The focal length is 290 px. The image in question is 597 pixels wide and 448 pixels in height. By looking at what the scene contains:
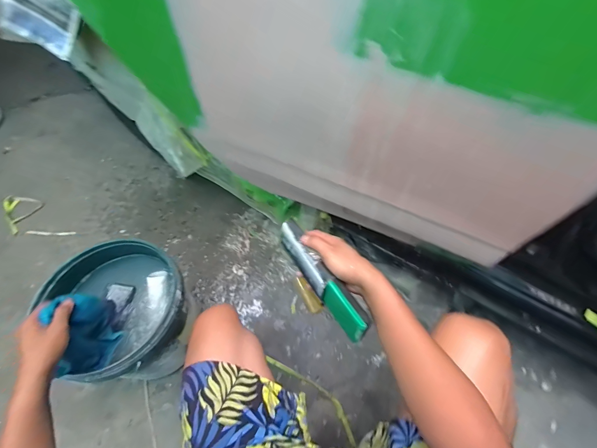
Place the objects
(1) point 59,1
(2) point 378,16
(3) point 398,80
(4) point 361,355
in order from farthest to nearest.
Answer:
(4) point 361,355
(1) point 59,1
(3) point 398,80
(2) point 378,16

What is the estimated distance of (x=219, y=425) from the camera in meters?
0.518

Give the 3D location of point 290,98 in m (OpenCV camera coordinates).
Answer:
(-0.020, -0.327, 0.766)

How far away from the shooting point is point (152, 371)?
73.3cm

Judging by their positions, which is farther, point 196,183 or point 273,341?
point 196,183

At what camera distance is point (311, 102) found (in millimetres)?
785

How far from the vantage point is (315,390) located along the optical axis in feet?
2.701

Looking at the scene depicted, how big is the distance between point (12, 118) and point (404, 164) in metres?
1.961

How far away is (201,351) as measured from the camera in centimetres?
63.0

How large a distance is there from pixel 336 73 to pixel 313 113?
115mm

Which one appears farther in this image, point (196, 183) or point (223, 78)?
point (196, 183)

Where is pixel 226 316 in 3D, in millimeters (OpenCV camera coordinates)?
(-162, 209, 664)

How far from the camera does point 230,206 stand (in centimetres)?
114.1

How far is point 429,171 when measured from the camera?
0.496m

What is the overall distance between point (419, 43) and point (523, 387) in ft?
3.205

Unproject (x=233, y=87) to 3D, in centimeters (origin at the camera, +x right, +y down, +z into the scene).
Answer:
(-15.2, -31.9, 68.6)

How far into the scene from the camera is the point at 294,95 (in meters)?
0.763

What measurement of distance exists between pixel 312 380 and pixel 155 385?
1.461 ft

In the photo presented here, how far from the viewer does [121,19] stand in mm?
598

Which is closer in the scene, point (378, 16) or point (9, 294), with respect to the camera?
point (378, 16)

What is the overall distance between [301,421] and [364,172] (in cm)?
51.3

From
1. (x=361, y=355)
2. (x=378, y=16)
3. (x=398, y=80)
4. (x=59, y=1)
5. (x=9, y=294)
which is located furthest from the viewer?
(x=9, y=294)

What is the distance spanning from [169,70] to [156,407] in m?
0.887
